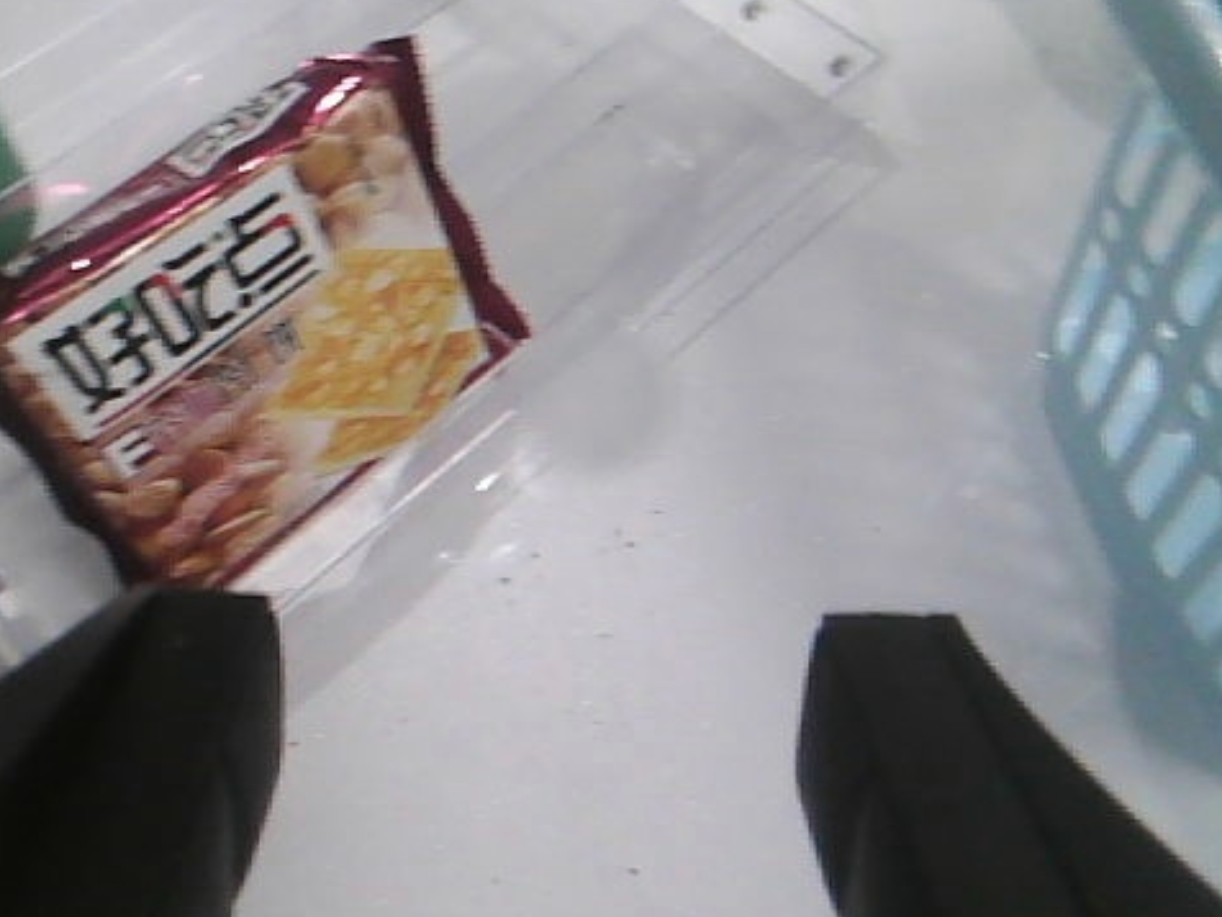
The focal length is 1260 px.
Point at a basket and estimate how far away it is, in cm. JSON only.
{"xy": [1210, 332], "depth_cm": 29.9}
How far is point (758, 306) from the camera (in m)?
0.45
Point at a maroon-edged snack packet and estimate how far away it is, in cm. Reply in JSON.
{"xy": [211, 350], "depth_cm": 33.3}
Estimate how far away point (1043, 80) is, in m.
0.49
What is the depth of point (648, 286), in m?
0.45
